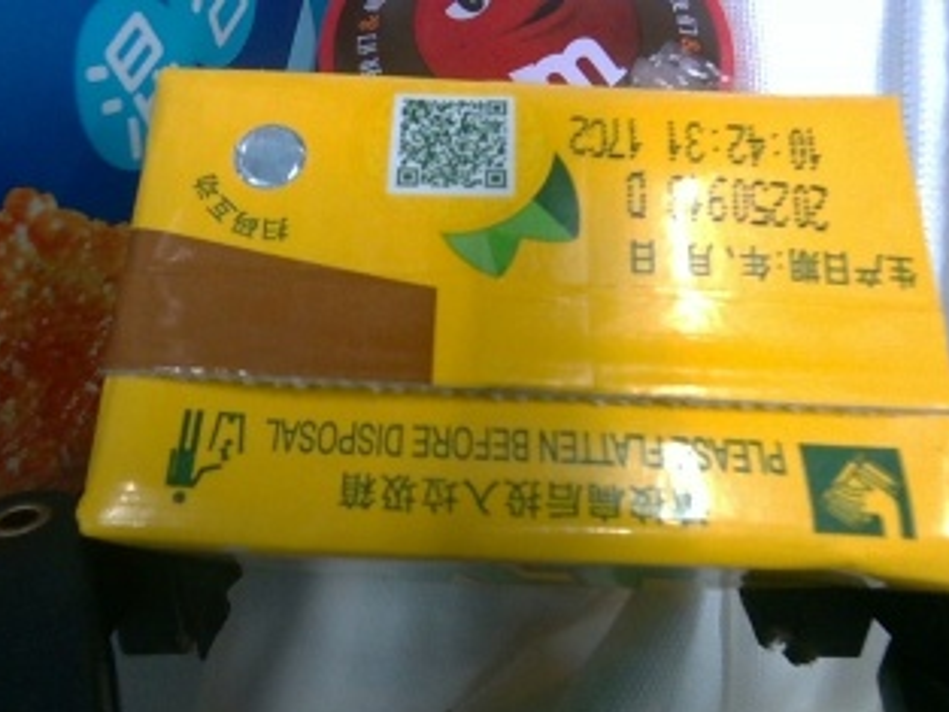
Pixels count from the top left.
In reality, the yellow carton is 50 mm wide.
The longest side of the yellow carton is approximately 83 mm.
